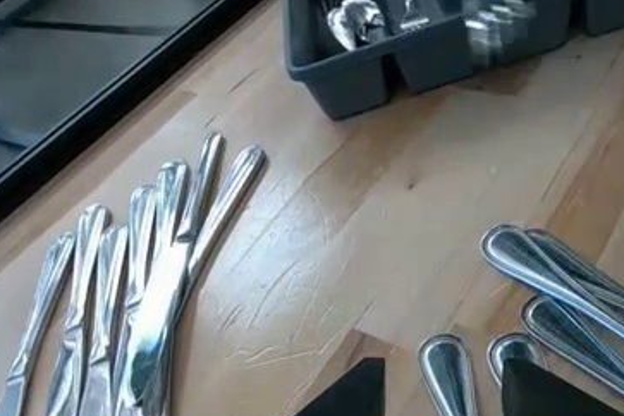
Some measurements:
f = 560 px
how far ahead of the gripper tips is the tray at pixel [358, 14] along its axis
35.0 centimeters.
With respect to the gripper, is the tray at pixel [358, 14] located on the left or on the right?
Left.
